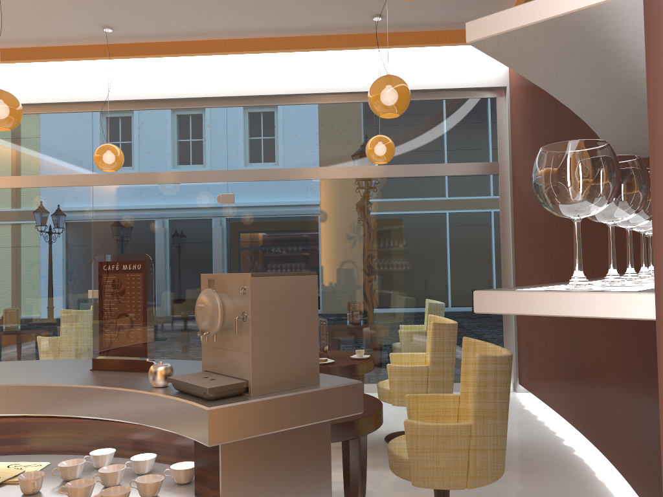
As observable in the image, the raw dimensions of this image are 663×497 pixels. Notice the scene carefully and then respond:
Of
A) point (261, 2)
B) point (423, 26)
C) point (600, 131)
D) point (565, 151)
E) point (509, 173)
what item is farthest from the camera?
point (509, 173)

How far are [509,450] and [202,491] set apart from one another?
351 centimetres

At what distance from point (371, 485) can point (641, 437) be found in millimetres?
1671

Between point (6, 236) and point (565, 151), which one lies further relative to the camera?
point (6, 236)

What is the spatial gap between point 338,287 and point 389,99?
3.22 metres

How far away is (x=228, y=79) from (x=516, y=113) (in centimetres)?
333

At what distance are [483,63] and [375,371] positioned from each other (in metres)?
3.78

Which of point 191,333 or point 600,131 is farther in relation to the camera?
point 191,333

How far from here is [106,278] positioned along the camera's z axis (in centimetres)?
208

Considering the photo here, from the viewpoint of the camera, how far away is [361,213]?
22.1 ft

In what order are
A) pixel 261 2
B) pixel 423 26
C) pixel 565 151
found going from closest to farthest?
1. pixel 565 151
2. pixel 261 2
3. pixel 423 26

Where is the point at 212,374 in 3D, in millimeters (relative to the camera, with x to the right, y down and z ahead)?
(-353, 374, 1707)

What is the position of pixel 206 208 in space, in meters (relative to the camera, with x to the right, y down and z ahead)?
(-1.48, -0.47, 6.82)

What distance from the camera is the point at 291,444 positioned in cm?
169

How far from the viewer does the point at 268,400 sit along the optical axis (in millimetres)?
1566

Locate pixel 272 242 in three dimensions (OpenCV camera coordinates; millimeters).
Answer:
(-698, -73, 6769)

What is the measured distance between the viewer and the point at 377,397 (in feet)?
21.1

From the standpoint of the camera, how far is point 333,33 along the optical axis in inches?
246

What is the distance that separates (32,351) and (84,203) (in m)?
1.87

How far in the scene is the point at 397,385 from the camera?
452 centimetres

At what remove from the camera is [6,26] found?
589 cm

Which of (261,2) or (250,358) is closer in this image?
(250,358)

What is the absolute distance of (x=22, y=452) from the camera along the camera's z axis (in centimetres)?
200
